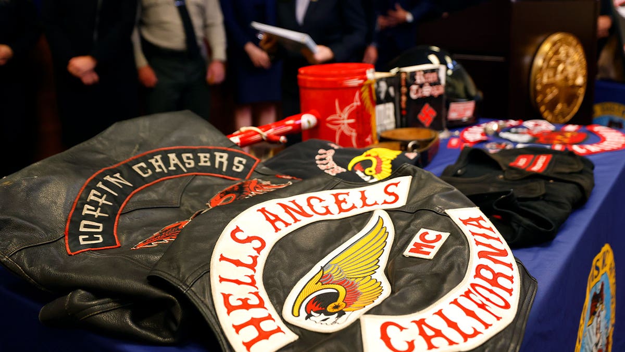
How wide must the gripper open to fit around the white patch with red text near (459, 304)? Answer: It measures about 0.24 metres.
Any idea how wide the red plastic canister is? Answer: 0.20 metres, roughly.
What's the distance between the black motorcycle helmet near (453, 79) and the red plastic canister near (340, 102)? Answer: About 0.42 metres, straight-line.
The white patch with red text near (459, 304) or the red plastic canister: which one is farther away from the camera? Answer: It would be the red plastic canister.
